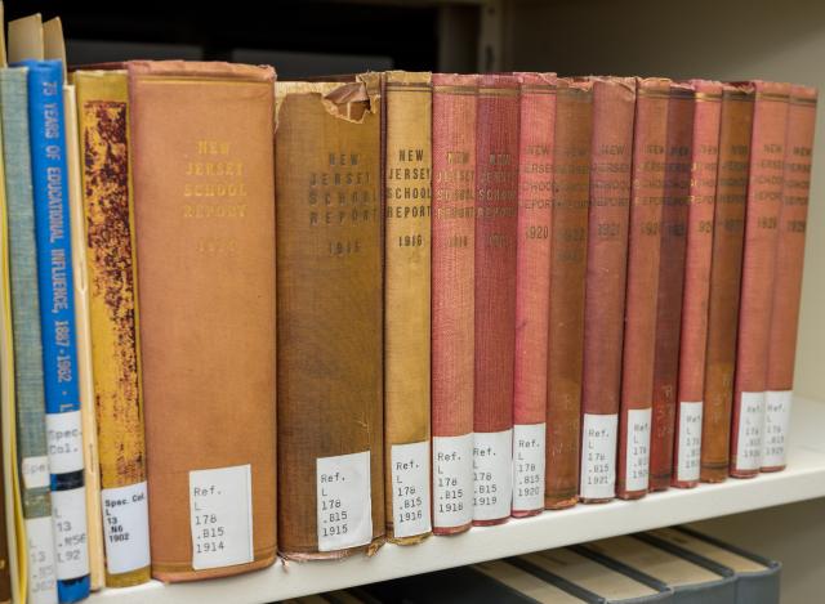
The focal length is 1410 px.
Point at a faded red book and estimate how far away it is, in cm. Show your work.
Position in the image: (451, 298)
Endpoints: (447, 533), (455, 77)
Size in the image = sqrt((455 - 447)**2 + (533 - 77)**2) = 456 px
Physical size ~ 22.7 cm
Depth = focal length * physical size / size in the image = 1410 * 22.7 / 456 = 70.2 cm
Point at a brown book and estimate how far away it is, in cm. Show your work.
Position in the image: (206, 312)
Endpoints: (199, 65), (214, 575)
Size in the image = sqrt((214 - 199)**2 + (575 - 65)**2) = 510 px
Physical size ~ 23.2 cm
Depth = focal length * physical size / size in the image = 1410 * 23.2 / 510 = 64.1 cm
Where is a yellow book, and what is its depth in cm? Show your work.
Position in the image: (114, 322)
Endpoints: (98, 71), (125, 585)
Size in the image = sqrt((125 - 98)**2 + (585 - 71)**2) = 515 px
Physical size ~ 23.2 cm
Depth = focal length * physical size / size in the image = 1410 * 23.2 / 515 = 63.5 cm
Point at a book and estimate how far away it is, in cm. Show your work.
Position in the image: (81, 318)
Endpoints: (58, 17), (97, 589)
Size in the image = sqrt((97 - 58)**2 + (589 - 17)**2) = 573 px
Physical size ~ 25.8 cm
Depth = focal length * physical size / size in the image = 1410 * 25.8 / 573 = 63.5 cm
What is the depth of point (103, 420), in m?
0.64
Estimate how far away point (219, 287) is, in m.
0.64
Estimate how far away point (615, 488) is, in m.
0.77
